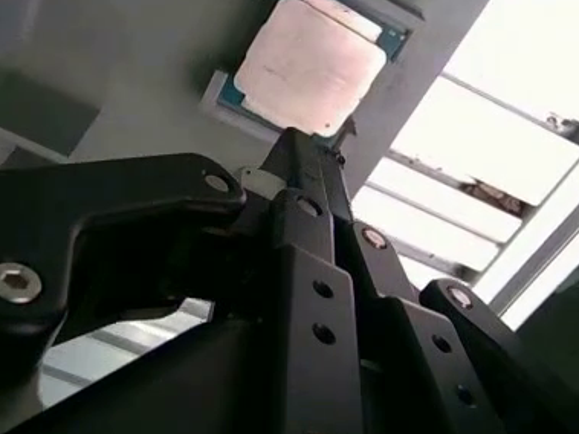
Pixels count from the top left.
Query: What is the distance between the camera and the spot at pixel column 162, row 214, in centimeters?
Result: Approximately 10.1 cm.
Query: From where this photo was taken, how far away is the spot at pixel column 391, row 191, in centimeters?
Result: Approximately 26.1 cm.
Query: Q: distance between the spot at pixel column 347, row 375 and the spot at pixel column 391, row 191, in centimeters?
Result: Approximately 18.6 cm.
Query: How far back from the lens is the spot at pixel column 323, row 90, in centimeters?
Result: Approximately 21.2 cm.
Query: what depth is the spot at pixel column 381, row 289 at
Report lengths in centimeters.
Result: Approximately 11.2 cm.
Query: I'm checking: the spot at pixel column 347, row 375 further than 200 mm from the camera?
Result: No.
